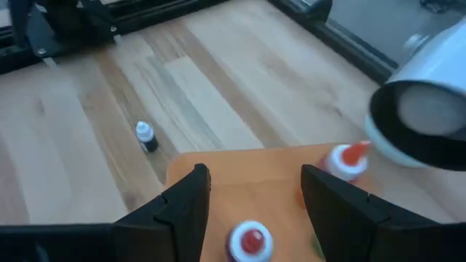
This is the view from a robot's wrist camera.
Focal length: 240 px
How far is the small bottle seen at column 144, row 131 from the end effector fingertips (inches)? A rough figure will do. About 8 in from the small bottle seen at column 144, row 131.
